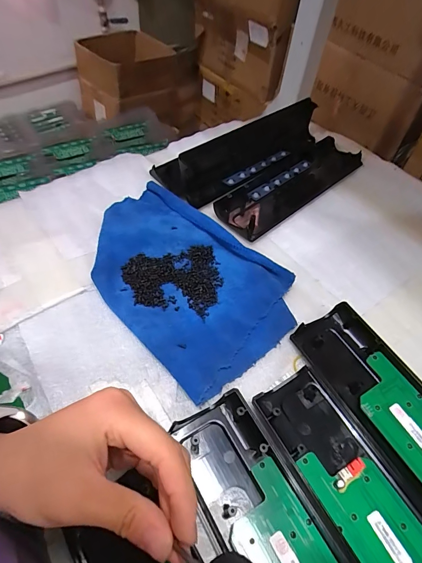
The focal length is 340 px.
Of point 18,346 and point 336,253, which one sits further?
point 336,253

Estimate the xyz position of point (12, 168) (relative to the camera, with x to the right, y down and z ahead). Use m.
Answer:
(-0.456, -0.258, 0.787)

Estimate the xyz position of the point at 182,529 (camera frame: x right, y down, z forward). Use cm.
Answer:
(-1.4, 12.3, 17.0)

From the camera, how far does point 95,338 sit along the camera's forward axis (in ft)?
1.049

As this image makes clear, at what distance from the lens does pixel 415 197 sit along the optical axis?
0.464m

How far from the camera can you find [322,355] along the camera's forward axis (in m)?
0.320

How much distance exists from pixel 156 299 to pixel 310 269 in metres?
0.173

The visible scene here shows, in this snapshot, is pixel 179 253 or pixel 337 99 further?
pixel 337 99

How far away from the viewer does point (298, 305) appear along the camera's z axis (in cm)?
35.7

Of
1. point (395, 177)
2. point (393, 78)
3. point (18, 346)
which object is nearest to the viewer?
point (18, 346)

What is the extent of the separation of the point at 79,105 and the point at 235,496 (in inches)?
65.14

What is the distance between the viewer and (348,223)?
42.8 centimetres

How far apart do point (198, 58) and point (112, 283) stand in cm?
150.4

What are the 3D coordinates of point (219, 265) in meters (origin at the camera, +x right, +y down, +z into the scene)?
(0.010, -0.018, 0.377)

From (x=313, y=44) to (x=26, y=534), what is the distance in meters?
0.720

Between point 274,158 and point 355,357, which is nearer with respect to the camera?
point 355,357

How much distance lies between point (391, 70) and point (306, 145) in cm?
75.8

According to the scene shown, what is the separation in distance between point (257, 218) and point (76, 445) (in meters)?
0.323

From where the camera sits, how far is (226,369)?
30.5 centimetres

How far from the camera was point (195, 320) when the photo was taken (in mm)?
332

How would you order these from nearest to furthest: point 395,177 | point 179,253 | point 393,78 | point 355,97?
point 179,253, point 395,177, point 393,78, point 355,97

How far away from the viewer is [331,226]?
424mm

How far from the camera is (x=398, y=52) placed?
3.127 ft
